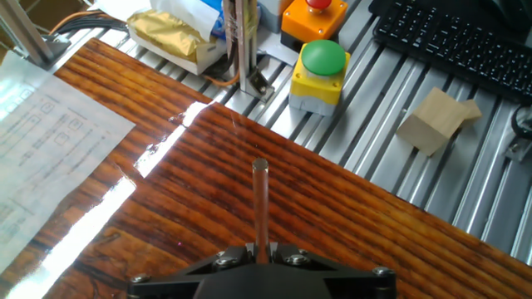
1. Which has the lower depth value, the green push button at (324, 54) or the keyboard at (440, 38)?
the green push button
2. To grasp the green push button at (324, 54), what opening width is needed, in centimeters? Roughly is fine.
6 centimeters
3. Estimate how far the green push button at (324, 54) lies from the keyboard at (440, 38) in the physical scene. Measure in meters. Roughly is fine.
0.24 meters
